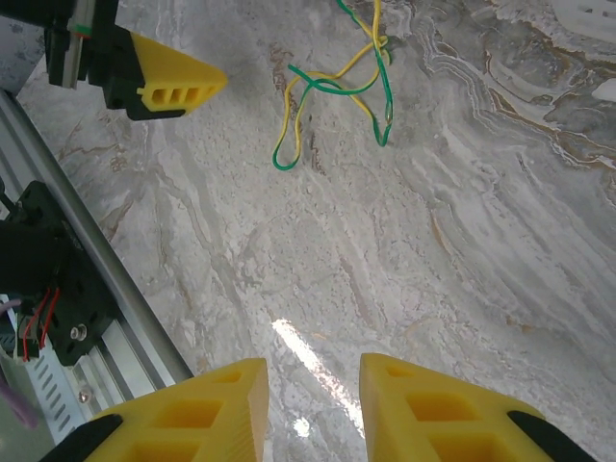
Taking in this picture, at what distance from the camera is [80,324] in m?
0.311

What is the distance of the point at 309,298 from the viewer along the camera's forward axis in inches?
9.33

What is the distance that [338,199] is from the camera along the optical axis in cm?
24.3

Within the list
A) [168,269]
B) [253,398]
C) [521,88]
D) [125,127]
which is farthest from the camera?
[125,127]

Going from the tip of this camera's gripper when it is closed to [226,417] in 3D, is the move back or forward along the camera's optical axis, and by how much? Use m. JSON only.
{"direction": "back", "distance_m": 0.029}

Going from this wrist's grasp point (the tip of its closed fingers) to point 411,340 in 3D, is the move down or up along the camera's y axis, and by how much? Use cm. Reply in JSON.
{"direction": "down", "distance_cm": 2.4}

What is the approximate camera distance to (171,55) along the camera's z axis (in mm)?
234

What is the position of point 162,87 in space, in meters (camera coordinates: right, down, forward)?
(-0.084, -0.082, 0.213)

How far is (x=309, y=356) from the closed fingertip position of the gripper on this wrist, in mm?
142

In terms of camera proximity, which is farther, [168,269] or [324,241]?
[168,269]

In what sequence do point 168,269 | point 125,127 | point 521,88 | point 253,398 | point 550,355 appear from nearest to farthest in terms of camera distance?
point 253,398
point 550,355
point 521,88
point 168,269
point 125,127

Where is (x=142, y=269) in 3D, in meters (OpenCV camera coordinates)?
(-0.136, 0.031, 0.307)

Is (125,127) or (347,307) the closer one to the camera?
(347,307)

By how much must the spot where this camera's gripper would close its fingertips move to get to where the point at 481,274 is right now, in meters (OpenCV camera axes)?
(0.090, -0.013, 0.104)

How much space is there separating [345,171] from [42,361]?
32.3cm

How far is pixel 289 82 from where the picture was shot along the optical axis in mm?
280

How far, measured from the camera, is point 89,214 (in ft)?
1.167

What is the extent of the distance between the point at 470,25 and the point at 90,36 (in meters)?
0.210

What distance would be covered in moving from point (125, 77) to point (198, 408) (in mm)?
188

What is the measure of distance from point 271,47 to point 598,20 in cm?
20.9

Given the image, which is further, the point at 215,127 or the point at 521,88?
the point at 215,127

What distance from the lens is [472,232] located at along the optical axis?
20.4cm

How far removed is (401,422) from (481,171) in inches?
7.05

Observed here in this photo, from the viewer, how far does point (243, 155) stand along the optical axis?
285 millimetres

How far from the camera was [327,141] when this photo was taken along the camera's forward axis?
0.255 meters

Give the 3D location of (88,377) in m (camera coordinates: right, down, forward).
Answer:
(-0.184, 0.122, 0.309)

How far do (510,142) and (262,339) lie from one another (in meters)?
0.189
